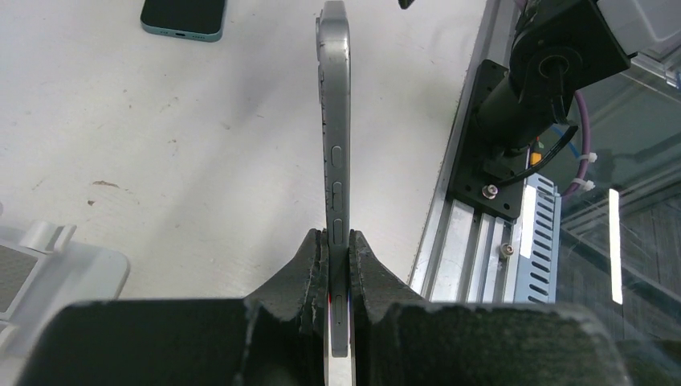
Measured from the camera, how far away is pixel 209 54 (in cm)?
31.7

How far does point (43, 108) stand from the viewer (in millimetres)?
258

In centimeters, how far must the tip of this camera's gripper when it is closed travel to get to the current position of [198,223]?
14.2

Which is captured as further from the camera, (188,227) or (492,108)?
(492,108)

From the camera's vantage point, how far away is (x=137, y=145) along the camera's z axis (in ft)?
0.860

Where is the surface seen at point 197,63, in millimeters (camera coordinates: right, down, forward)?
(-132, -119, 309)

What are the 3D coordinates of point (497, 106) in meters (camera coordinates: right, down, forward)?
(0.140, -0.082, 0.318)

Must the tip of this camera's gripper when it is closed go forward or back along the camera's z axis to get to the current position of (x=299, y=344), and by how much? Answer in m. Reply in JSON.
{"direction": "back", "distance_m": 0.102}

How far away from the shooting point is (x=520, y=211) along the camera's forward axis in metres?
0.316

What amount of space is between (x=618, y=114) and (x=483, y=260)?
1.678 ft

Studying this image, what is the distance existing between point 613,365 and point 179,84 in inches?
13.02

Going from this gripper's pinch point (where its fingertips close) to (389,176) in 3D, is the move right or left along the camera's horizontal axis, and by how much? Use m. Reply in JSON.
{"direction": "right", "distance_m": 0.041}

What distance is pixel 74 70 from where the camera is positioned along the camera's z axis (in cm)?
27.7

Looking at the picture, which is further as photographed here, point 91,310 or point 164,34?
point 164,34

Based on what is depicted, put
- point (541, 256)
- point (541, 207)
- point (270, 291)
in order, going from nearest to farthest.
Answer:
point (270, 291) < point (541, 256) < point (541, 207)

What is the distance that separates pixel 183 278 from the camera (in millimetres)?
229

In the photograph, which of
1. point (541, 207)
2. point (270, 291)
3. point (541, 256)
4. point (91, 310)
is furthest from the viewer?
point (541, 207)

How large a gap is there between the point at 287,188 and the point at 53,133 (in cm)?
17.4

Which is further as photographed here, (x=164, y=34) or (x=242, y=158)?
(x=164, y=34)

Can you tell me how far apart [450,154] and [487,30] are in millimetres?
220

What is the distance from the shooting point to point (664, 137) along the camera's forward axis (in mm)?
599

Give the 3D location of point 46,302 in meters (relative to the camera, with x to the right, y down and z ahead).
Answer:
(-0.177, 0.063, 0.205)

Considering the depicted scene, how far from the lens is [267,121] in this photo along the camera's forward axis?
299mm

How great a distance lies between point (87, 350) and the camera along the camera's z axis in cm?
3.1

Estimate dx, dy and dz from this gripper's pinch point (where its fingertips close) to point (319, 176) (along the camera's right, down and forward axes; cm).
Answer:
(-2.0, -3.4, 13.8)

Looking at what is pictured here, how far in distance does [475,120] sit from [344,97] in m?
0.285

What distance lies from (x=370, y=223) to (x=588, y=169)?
10.70 inches
